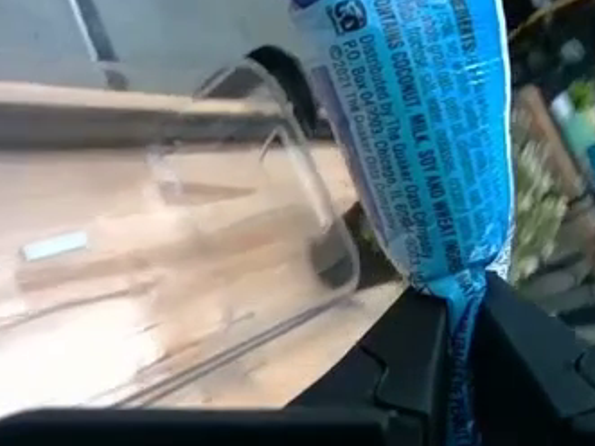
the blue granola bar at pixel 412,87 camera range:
3.3 inches.
